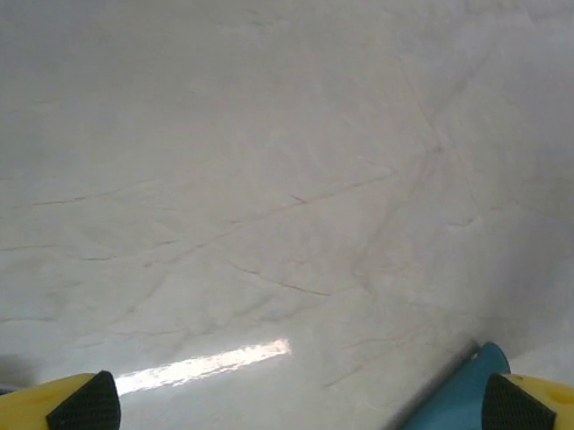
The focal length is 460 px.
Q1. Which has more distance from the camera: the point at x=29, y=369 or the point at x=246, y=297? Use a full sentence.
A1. In this photo, of the point at x=246, y=297 and the point at x=29, y=369, the more distant one is the point at x=246, y=297.

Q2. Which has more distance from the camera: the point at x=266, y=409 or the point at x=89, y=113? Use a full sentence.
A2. In this photo, of the point at x=89, y=113 and the point at x=266, y=409, the more distant one is the point at x=266, y=409.

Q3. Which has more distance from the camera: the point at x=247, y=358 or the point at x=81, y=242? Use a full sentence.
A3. In this photo, of the point at x=81, y=242 and the point at x=247, y=358, the more distant one is the point at x=247, y=358.

